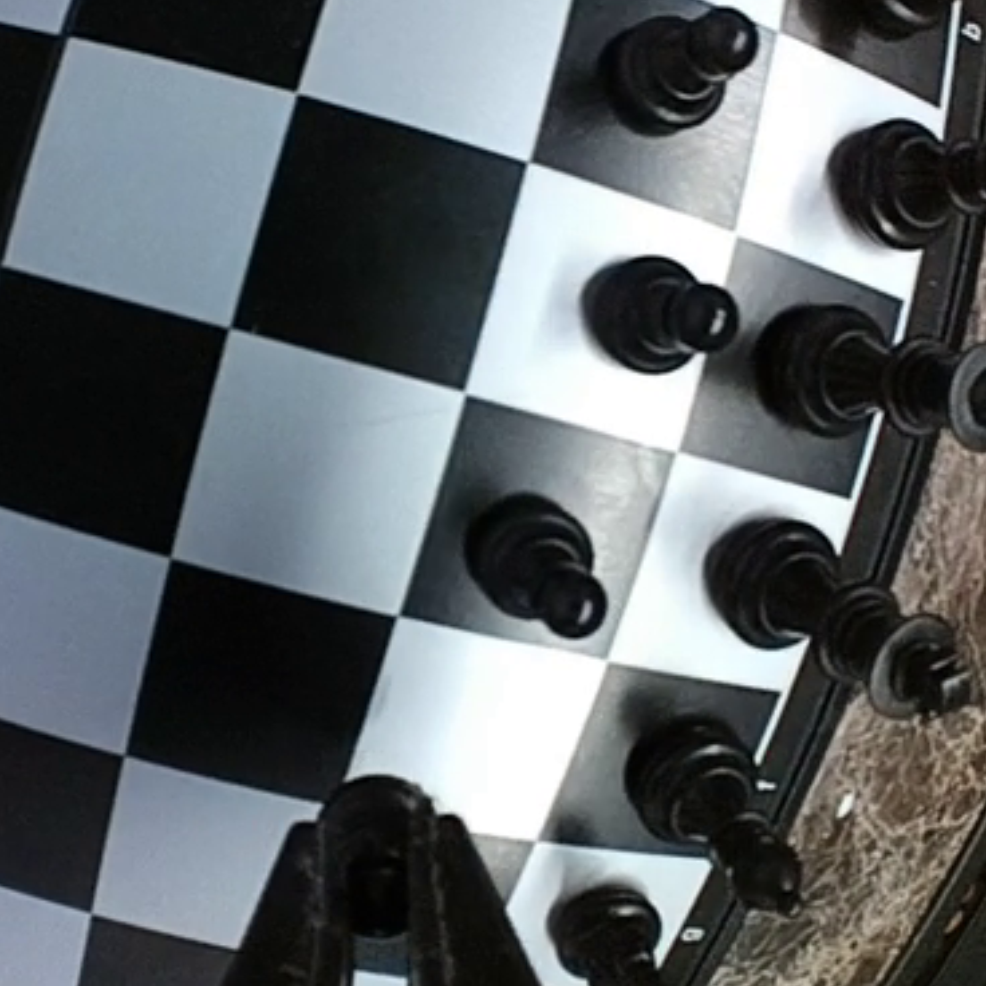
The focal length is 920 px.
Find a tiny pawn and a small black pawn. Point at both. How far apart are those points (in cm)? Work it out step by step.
Tiny pawn: pixel (668, 68), depth: about 10.9 cm
Small black pawn: pixel (526, 545), depth: about 11.4 cm
Gap in the image plane: about 6.4 cm
Depth gap = 11.4 - 10.9 = 0.5 cm
Total distance = sqrt(gap in the image plane^2 + depth gap^2) = sqrt(6.4^2 + 0.5^2) = 6.4 cm
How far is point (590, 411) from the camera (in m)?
0.12
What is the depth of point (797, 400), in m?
0.12
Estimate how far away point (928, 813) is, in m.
0.15
